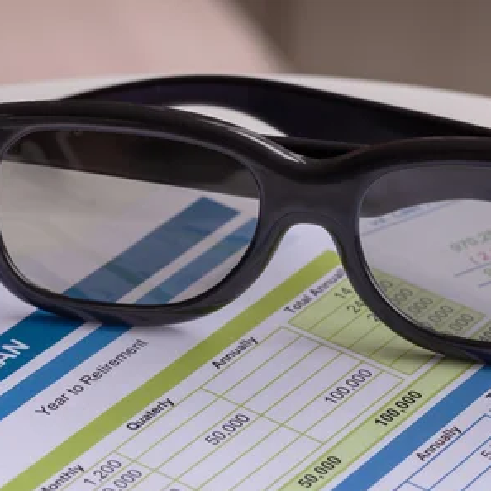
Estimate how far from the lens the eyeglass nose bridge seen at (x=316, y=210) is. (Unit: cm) about 43.0 centimeters
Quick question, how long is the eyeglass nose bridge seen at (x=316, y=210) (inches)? about 0.8 inches
